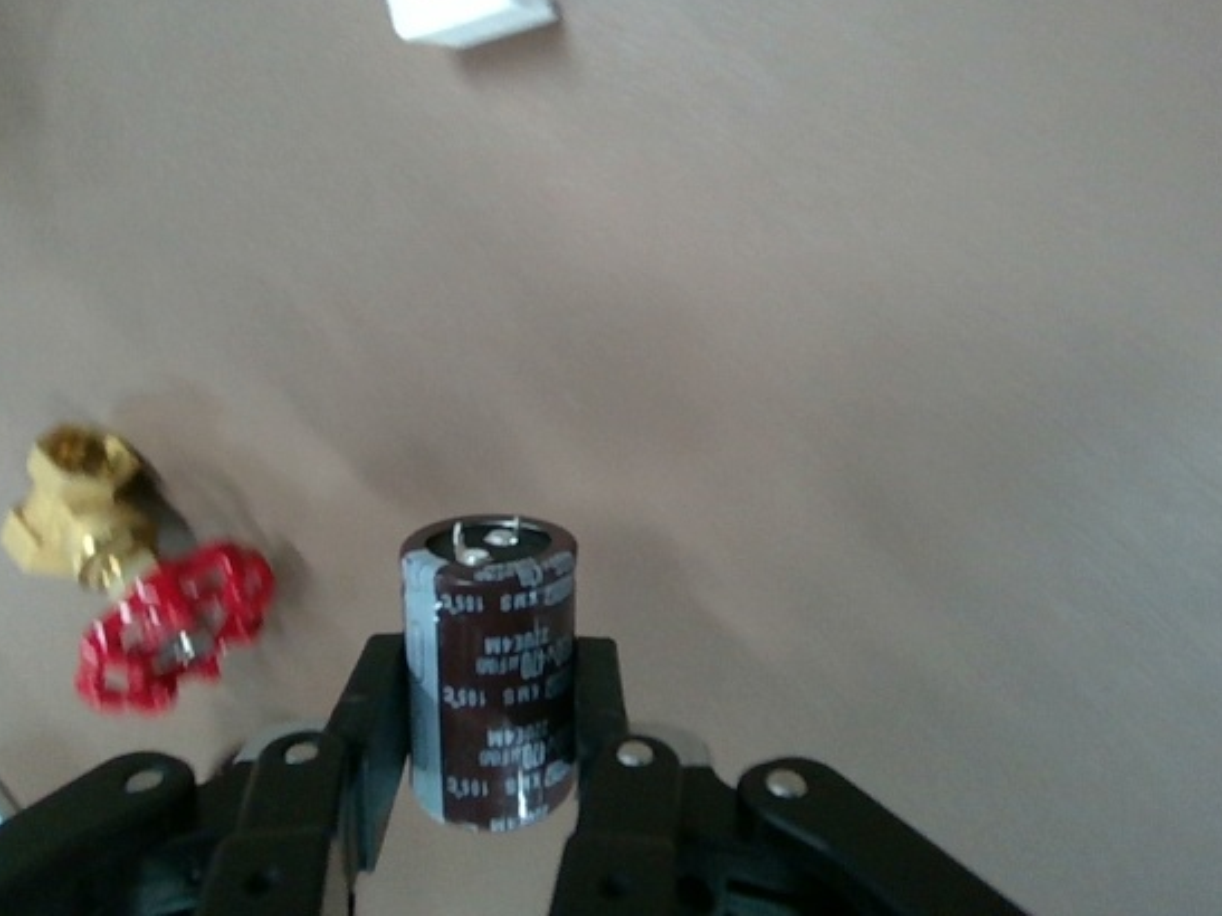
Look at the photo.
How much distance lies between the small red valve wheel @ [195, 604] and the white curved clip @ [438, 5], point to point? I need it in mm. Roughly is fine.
Estimated: 145 mm.
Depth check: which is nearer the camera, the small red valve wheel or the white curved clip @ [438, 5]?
The white curved clip, by the look of it.
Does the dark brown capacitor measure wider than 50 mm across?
No.
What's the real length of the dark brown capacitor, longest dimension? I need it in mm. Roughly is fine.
I'd guess 53 mm.
